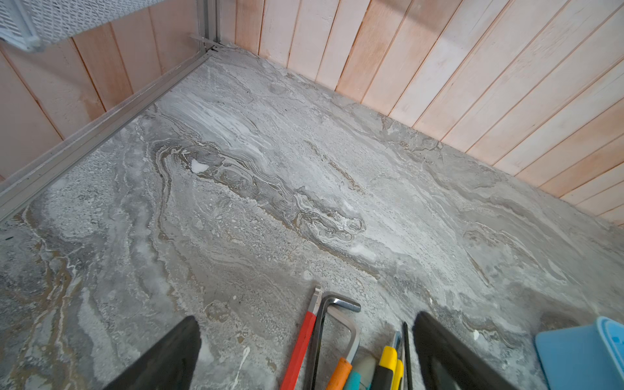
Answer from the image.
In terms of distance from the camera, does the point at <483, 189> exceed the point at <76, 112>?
Yep
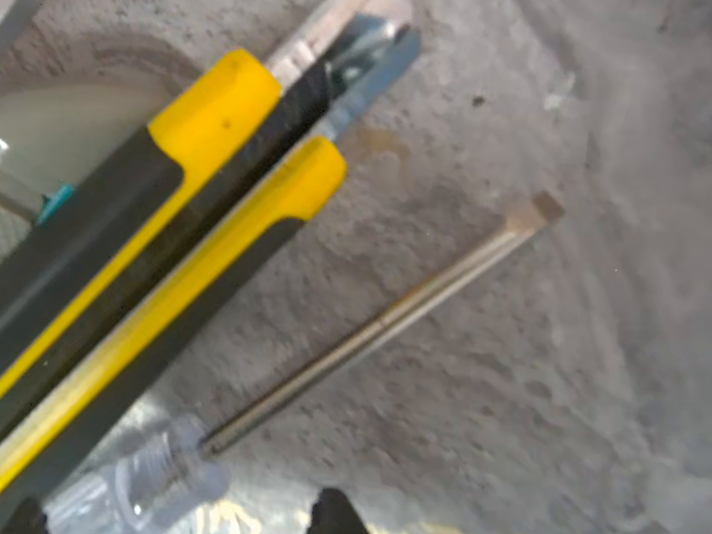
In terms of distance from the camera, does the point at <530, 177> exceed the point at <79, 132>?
Yep
